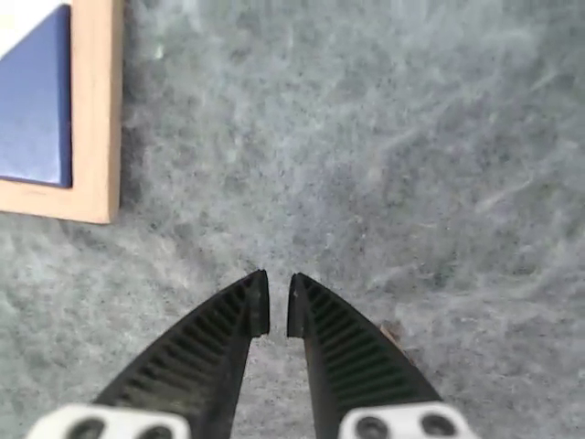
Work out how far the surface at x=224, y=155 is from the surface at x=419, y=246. 73 mm
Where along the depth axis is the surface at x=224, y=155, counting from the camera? 132 mm
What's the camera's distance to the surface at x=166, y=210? 137 mm
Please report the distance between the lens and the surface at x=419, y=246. 144 mm
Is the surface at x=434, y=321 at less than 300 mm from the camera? yep
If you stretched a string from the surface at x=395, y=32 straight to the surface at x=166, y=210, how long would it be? 90 mm
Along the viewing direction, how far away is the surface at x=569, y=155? 135 mm
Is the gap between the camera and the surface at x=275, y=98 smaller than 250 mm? yep
